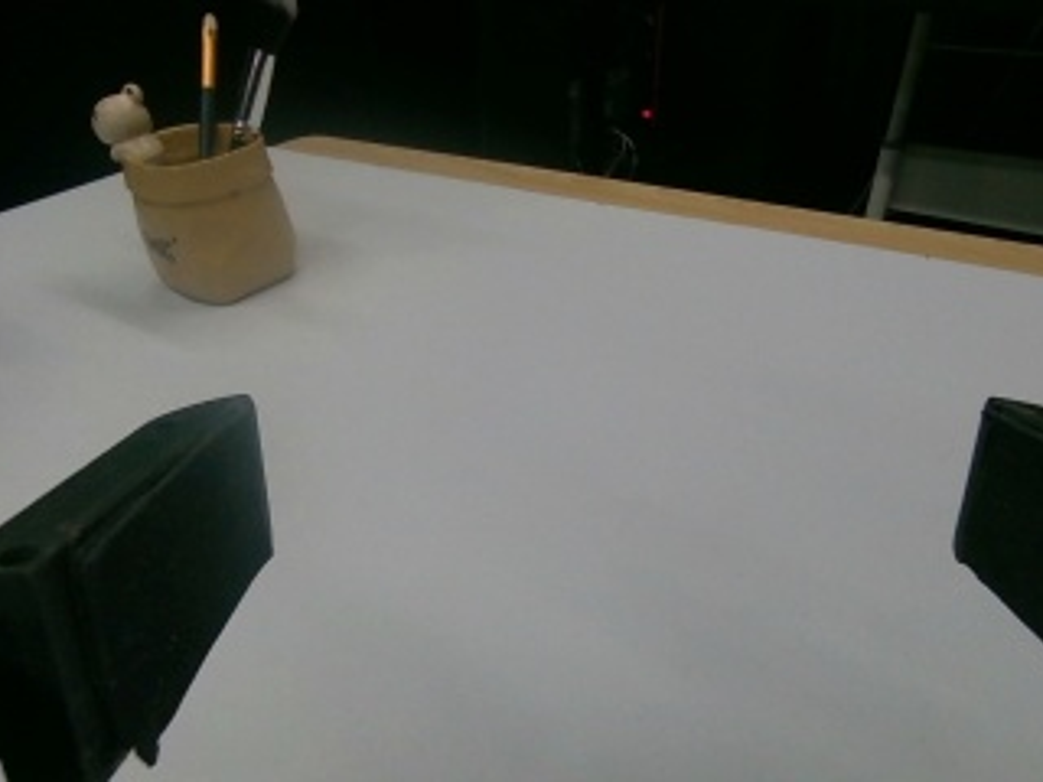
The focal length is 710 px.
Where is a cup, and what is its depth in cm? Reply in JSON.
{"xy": [213, 219], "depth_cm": 35.2}
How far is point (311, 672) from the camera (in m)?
0.193
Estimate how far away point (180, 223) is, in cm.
35.2
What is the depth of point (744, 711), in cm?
17.8
